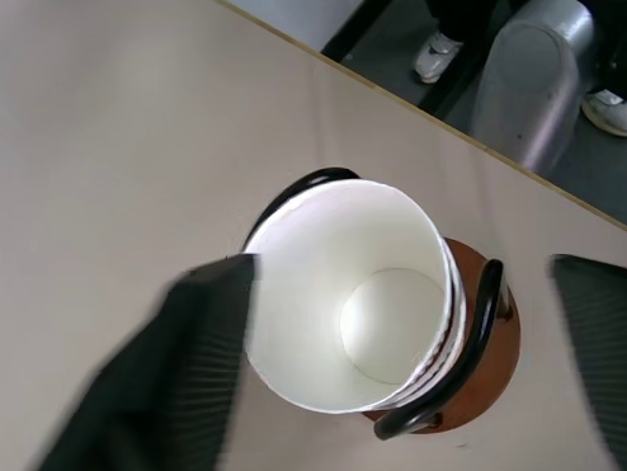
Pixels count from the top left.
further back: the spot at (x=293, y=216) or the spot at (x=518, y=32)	The spot at (x=518, y=32)
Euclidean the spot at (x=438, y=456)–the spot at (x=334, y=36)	103.8 centimetres
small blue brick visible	No
